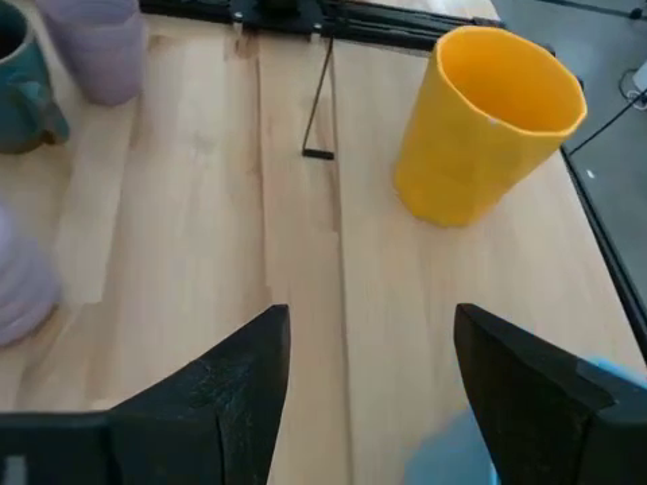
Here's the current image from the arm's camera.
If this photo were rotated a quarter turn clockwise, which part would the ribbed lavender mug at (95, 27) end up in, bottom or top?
Top.
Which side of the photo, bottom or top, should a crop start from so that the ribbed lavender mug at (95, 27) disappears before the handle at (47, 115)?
Top.
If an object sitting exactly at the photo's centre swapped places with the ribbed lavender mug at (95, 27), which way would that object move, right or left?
Left.
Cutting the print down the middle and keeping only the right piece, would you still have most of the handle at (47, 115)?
No.
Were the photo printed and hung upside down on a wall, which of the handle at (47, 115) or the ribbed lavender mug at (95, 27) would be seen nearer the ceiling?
The handle.
